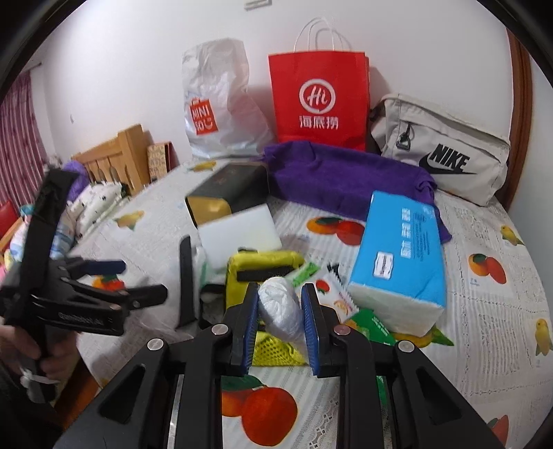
<question>What is the distance between the camera and the spot at pixel column 146, row 350, in millimeters? A rough figure will do.</question>
<answer>56 mm</answer>
<question>What is the distance between the camera and the spot at pixel column 158, row 127, in millimeters? A rough figure will do.</question>
<answer>761 mm</answer>
<question>What is the distance between the camera and the spot at pixel column 219, row 134, in millimeters? A rough figure will do.</question>
<answer>476 mm</answer>
<question>What is the distance between the camera and the spot at pixel column 384, row 280, in millimeters? A rough figure will do.</question>
<answer>149 mm</answer>
<question>What is the distance between the camera and the spot at pixel column 141, row 98, in millimeters? A rough figure will do.</question>
<answer>685 mm</answer>
<question>What is the distance between the camera and the spot at pixel column 261, row 298, in millimeters? A rough figure will do.</question>
<answer>104 mm</answer>
<question>Depth of the spot at pixel column 186, row 260 from the viewer, in millimeters? A rough figure will do.</question>
<answer>240 mm</answer>
